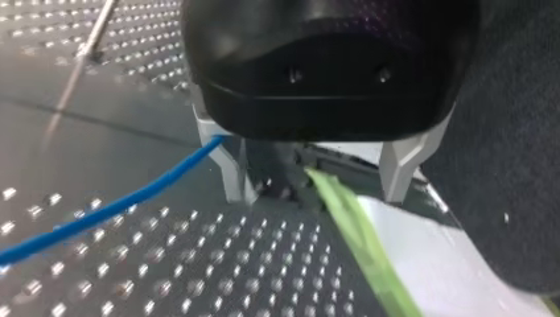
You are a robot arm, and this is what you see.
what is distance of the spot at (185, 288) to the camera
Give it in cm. 21.5 centimetres.
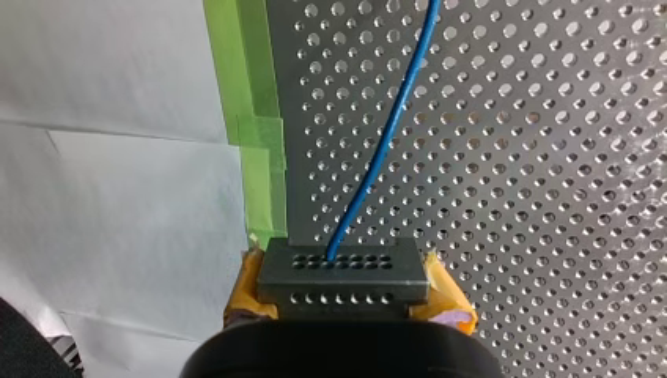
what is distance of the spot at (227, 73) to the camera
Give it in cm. 38.4 centimetres.
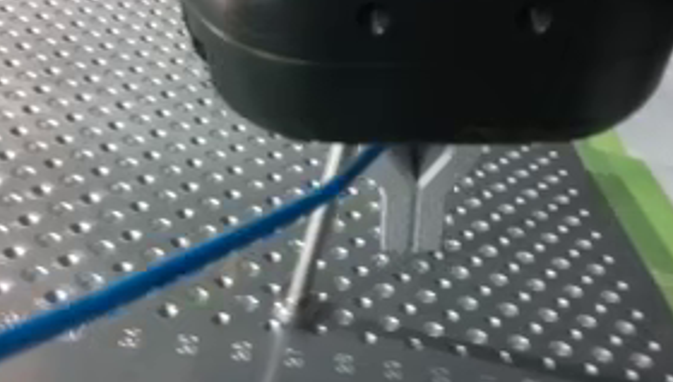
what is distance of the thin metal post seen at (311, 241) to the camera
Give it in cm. 27.4 centimetres.
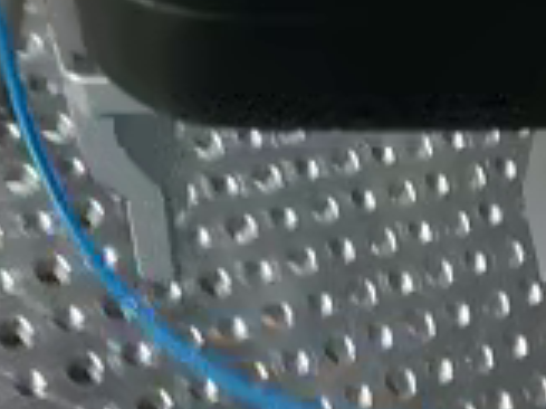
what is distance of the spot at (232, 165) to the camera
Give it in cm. 30.4 centimetres.
